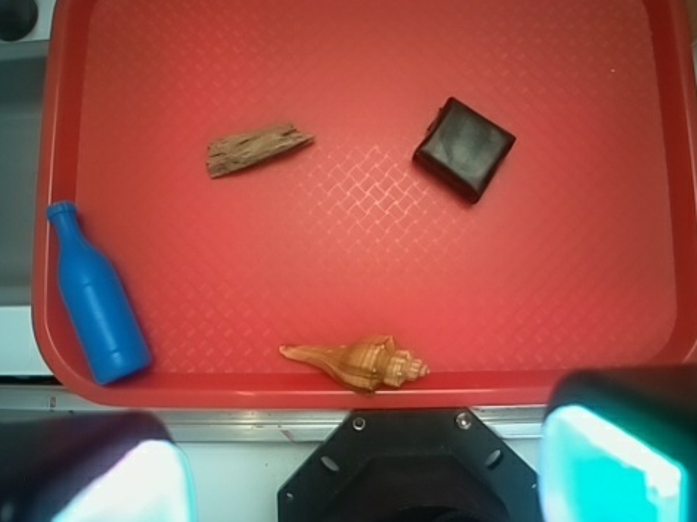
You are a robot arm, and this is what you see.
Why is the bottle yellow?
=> The bottle isn't yellow; it's blue.
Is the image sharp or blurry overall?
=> Mostly sharp, slightly soft
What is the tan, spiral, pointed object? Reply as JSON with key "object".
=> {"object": "seashell"}
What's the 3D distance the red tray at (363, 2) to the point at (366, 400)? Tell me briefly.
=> Close to 26.5 centimeters.
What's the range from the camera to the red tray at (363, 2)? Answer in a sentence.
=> That's 33.2 centimeters.
